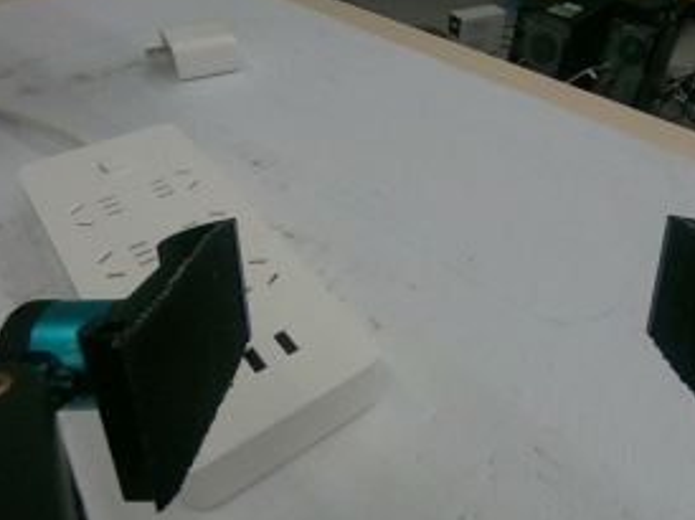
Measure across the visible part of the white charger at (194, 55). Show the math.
Real span ≈ 3.8 cm
Opposite edges: (189, 26), (199, 76)
Span in pixels = √((199 − 189)² + (76 − 26)²) = 51 px
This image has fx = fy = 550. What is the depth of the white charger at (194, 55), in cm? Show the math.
Distance from the camera = focal length × real span ÷ span in pixels = 550 × 3.8 ÷ 51 = 41.0 cm
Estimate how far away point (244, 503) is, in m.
0.203
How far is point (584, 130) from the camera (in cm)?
40.1
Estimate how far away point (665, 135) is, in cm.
41.7
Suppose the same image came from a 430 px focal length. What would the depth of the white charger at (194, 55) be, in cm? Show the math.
Distance from the camera = focal length × real span ÷ span in pixels = 430 × 3.8 ÷ 51 = 32.0 cm
